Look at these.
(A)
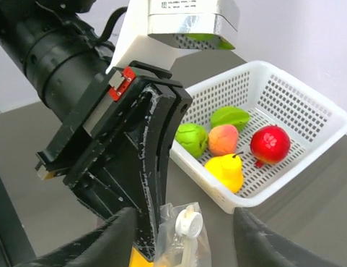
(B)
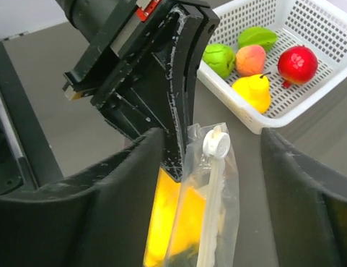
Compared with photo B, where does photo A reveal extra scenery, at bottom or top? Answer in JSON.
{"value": "top"}
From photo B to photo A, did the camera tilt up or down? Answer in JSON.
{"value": "up"}
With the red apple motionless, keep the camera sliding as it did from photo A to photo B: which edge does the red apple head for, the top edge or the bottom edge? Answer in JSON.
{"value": "the top edge"}
